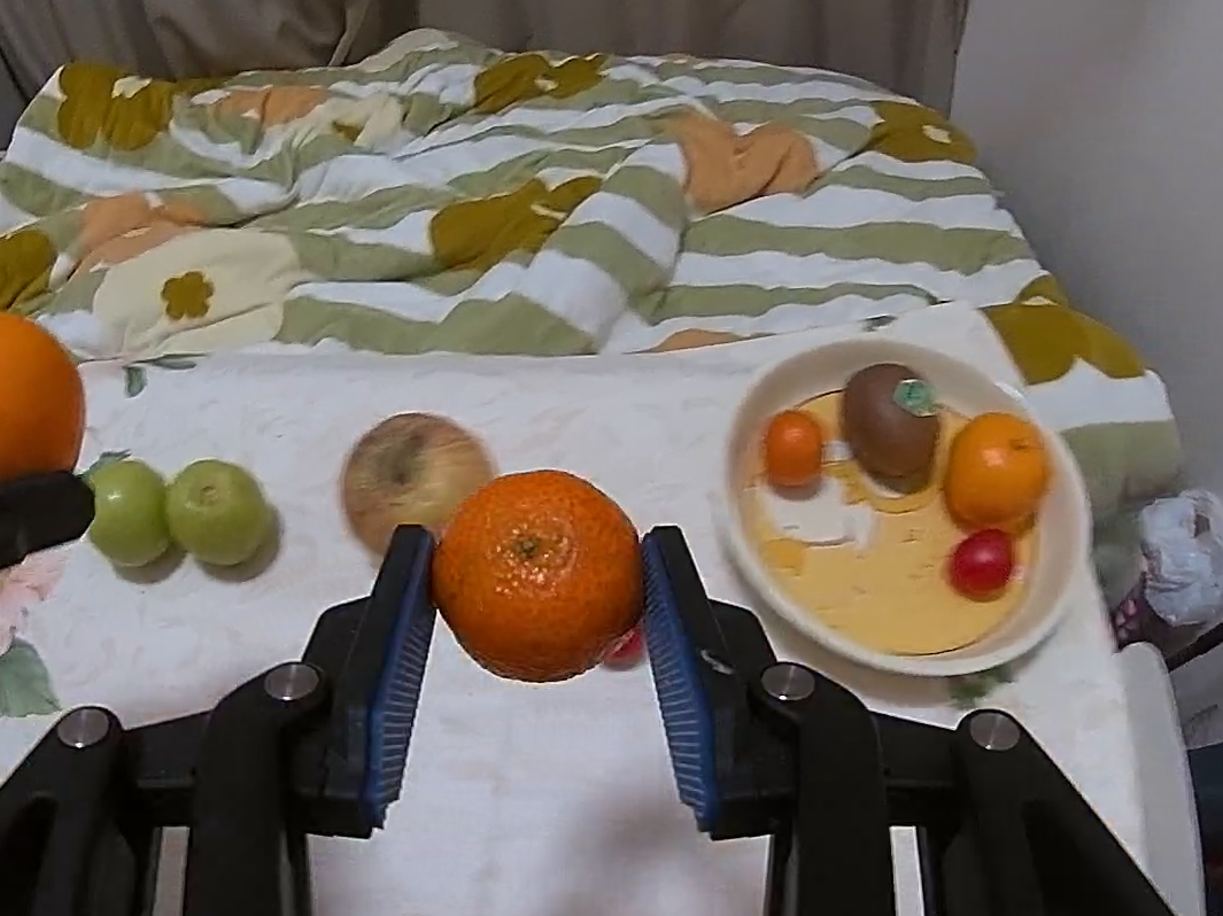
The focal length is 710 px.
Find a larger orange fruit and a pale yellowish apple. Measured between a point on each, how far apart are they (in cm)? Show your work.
Larger orange fruit: at (999, 470), depth ≈ 27.6 cm
Pale yellowish apple: at (417, 484), depth ≈ 29.1 cm
Offset in the image plane ≈ 26.7 cm
Depth offset = 29.1 - 27.6 = 1.5 cm
Total distance = √(offset in the image plane² + depth offset²) = √(26.7² + 1.5²) = 26.7 cm
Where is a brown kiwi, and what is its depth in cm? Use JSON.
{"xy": [890, 435], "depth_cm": 31.2}
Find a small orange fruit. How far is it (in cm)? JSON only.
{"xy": [792, 447], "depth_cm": 31.4}
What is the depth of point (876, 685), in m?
0.259
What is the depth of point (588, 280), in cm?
66.7
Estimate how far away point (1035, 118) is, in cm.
88.0
